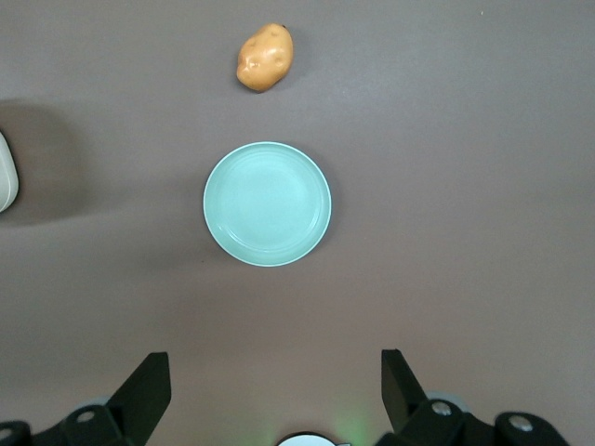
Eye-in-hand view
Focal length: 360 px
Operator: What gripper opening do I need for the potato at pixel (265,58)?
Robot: 9.2 cm
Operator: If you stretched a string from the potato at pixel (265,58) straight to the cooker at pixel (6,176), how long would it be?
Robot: 41.4 cm
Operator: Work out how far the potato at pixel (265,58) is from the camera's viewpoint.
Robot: 47.5 cm
